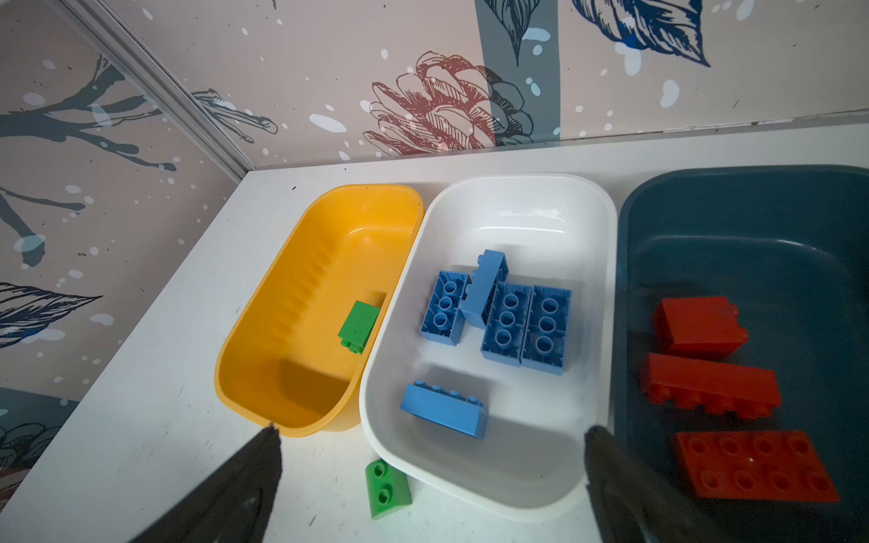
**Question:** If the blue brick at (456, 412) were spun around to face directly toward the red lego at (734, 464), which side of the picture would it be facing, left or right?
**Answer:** Right

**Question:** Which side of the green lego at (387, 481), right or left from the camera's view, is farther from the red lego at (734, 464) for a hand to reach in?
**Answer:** Left

